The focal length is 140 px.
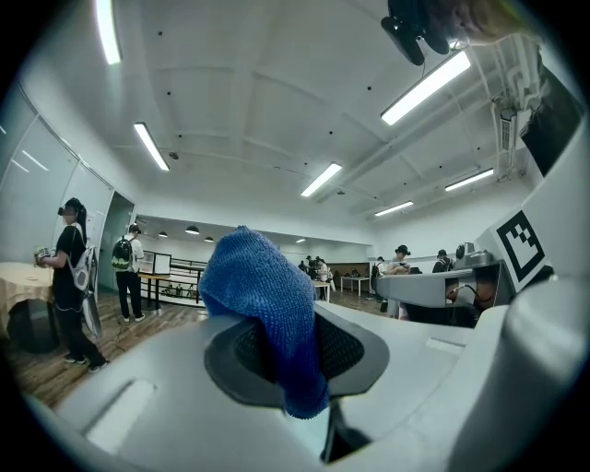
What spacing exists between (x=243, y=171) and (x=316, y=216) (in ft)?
8.92

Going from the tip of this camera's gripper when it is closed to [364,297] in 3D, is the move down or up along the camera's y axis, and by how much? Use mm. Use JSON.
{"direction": "down", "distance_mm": 2521}

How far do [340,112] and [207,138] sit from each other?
274.9cm

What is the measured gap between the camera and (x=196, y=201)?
326.1 cm

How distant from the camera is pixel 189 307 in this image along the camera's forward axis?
2656 millimetres

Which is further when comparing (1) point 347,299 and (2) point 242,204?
(1) point 347,299

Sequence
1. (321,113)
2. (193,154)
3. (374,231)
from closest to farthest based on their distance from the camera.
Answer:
(321,113) < (193,154) < (374,231)

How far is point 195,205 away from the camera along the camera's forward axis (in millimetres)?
3238

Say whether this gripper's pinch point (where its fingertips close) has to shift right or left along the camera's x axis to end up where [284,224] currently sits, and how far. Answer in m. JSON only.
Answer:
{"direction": "left", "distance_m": 0.286}

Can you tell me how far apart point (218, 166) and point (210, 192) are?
738mm

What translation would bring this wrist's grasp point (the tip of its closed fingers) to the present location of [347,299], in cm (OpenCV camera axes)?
(201.5, 245.4, 465.9)

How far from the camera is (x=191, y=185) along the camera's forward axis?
10.620ft

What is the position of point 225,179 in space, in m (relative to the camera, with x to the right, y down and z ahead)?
(-1.981, -1.566, 3.659)

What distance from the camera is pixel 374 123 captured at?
1911 millimetres

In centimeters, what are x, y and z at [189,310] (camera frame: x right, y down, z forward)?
(-239.0, 177.9, 250.5)

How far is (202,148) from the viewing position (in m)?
2.66

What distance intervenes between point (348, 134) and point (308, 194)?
1.52m

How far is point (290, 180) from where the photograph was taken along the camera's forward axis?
151.70 inches

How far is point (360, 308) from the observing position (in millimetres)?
3638

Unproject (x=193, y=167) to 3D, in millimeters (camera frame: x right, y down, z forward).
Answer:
(-2805, -1841, 3173)

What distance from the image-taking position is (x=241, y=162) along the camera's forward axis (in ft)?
10.60

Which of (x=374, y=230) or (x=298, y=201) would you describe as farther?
(x=374, y=230)

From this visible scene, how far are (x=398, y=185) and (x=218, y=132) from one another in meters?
4.81

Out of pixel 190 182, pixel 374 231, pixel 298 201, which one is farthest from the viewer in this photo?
pixel 374 231

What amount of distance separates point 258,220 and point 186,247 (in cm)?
513.4

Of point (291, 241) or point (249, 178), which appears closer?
point (249, 178)

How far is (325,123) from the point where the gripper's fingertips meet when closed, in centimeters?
296.1
